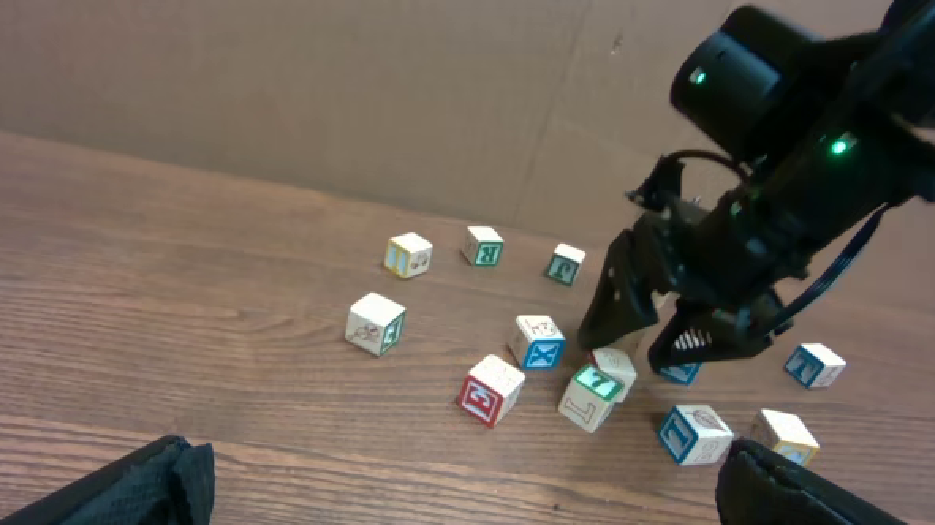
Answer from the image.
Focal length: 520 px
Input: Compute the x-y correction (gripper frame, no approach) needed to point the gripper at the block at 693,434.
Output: 16.3 centimeters to the right and 16.4 centimeters down
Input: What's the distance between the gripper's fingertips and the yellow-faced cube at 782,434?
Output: 35.8 centimeters
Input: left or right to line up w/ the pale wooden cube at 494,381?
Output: Right
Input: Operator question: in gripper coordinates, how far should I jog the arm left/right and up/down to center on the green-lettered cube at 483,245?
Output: 3.5 centimeters to the right and 11.7 centimeters down
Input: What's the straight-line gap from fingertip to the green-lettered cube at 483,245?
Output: 42.6 centimeters
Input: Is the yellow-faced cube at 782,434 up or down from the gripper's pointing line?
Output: Down
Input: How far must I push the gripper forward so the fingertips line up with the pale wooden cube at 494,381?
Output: 20.0 centimeters
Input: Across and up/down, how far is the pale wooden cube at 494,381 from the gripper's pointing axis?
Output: 3.0 centimeters to the right and 12.9 centimeters down
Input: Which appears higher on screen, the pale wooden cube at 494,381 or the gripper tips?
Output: The pale wooden cube at 494,381
